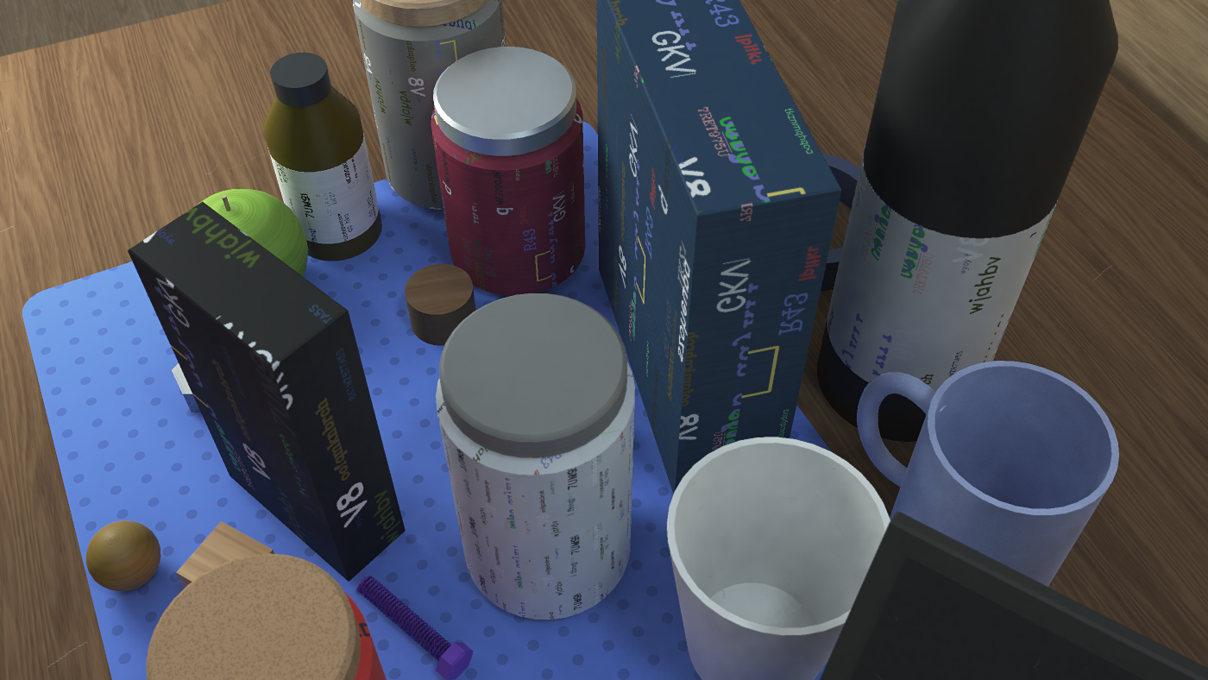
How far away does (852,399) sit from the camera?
0.63 metres

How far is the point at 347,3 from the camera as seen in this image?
2.883 ft

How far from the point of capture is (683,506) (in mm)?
499

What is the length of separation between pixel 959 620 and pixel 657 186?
22.9cm

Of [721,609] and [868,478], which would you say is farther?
[868,478]

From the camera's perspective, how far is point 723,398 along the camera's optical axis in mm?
553

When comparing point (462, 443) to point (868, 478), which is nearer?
point (462, 443)

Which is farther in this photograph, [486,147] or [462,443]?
[486,147]

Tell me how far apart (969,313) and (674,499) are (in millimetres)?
172

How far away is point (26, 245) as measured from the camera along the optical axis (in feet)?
2.38

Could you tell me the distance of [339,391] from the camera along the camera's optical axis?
1.610 feet

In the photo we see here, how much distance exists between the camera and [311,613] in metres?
0.42

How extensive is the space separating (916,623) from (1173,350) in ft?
1.26

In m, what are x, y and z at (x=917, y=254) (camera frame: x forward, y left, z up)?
(0.529, -0.139, 0.038)

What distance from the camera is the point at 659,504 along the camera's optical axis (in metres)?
0.61

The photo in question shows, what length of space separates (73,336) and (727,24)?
0.41 meters

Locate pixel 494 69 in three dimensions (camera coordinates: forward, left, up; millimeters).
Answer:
(634, 58, 144)

